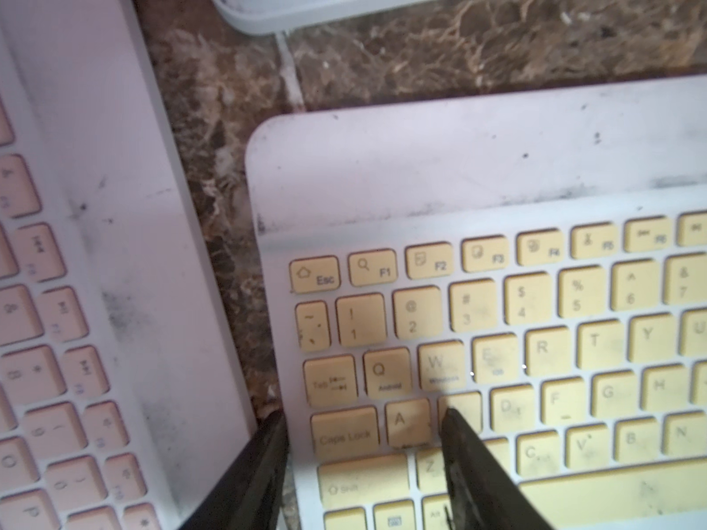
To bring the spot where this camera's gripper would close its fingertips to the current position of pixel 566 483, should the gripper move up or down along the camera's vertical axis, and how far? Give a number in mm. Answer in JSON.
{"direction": "down", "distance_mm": 17}

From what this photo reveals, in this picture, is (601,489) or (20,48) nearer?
(20,48)

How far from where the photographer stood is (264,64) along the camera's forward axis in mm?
78

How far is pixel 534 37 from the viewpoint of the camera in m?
0.079

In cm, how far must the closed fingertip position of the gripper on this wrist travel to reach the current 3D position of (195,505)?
5.8

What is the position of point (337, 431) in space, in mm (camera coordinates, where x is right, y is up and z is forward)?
(-5, -48, 92)

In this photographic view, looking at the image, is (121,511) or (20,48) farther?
(121,511)

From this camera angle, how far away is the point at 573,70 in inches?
3.20

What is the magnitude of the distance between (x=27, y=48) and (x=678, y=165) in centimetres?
17.3

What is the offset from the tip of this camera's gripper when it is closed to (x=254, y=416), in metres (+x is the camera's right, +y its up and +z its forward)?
(-0.035, 0.003, 0.000)

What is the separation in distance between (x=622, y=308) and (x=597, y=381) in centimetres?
2.2

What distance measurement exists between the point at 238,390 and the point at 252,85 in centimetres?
8.1

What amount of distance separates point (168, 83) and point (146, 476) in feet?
0.350

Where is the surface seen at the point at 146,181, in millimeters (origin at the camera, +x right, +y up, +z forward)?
(-54, 20, 79)

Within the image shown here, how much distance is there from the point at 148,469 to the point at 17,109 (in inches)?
3.84

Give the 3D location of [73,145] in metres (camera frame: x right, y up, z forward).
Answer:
(-0.070, 0.028, 0.076)

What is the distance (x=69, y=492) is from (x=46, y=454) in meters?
0.013

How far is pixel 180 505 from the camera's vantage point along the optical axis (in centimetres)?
9.7

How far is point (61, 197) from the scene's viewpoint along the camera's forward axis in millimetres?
78

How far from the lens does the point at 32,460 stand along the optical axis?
9.1cm

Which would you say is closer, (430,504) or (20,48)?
(20,48)

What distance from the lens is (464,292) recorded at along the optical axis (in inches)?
3.28

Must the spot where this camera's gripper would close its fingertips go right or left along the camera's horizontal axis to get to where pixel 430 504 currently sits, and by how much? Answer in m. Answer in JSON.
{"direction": "right", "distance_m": 0.022}

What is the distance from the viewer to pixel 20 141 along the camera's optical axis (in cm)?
7.5

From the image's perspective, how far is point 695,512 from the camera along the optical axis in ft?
0.319
